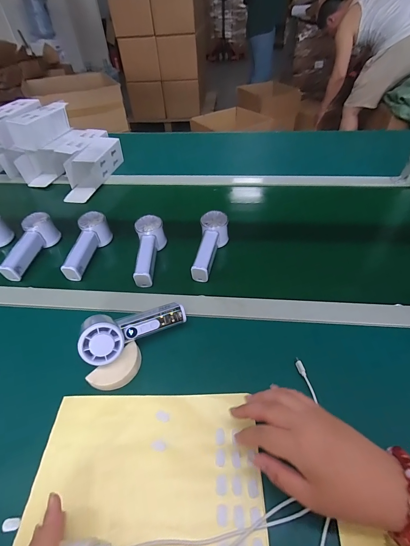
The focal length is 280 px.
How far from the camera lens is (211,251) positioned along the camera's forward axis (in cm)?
52.0

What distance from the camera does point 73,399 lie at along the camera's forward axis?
36.7 centimetres

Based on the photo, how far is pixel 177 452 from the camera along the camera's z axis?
1.065 ft

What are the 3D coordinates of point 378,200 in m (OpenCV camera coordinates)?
(0.503, -0.209, 0.800)

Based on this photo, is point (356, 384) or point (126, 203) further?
point (126, 203)

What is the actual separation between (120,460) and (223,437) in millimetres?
121

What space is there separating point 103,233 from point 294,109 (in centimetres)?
226.2

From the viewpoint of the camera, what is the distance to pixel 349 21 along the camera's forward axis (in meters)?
1.756

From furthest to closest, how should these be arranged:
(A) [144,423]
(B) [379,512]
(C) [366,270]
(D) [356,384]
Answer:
(C) [366,270]
(D) [356,384]
(A) [144,423]
(B) [379,512]

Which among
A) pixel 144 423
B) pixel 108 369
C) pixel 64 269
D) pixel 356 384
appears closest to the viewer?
pixel 144 423

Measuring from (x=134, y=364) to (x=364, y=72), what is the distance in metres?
2.345

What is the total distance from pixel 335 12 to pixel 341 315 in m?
2.386

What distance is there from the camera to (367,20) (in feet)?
5.504

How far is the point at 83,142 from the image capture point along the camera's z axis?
82.2 cm

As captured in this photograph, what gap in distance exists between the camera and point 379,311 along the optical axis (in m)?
0.446

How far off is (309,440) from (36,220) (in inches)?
24.13

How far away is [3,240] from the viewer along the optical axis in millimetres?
615

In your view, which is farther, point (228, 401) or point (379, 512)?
point (228, 401)

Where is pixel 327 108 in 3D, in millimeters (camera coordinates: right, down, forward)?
(978, -1308, 2198)

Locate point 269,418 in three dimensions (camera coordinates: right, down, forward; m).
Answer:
(0.063, 0.143, 0.272)

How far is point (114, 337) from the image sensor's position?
0.375 metres

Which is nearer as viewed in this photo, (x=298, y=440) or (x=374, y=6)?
(x=298, y=440)

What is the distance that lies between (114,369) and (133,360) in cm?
2.7
